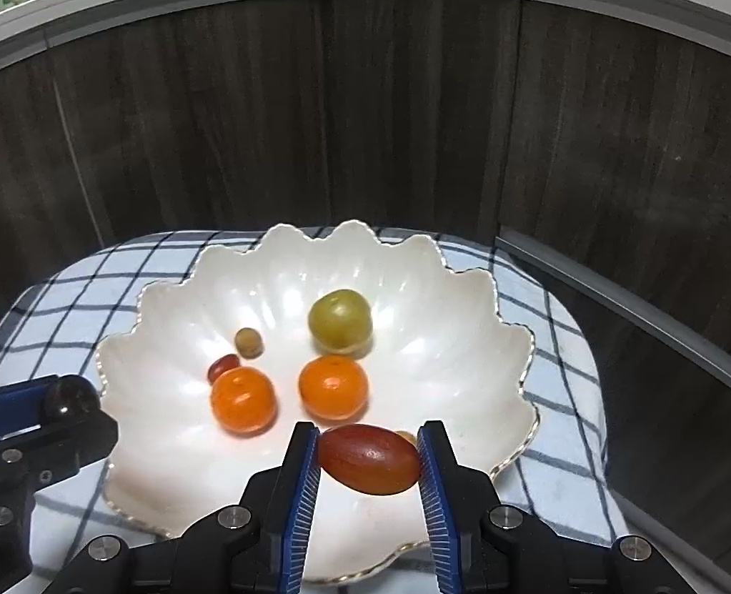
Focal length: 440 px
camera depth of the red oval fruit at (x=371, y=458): 106 millimetres
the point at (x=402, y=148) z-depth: 659 millimetres
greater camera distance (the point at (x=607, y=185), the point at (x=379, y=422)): the point at (x=607, y=185)
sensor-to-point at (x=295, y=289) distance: 365 millimetres
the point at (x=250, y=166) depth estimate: 717 millimetres
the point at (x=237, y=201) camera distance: 736 millimetres
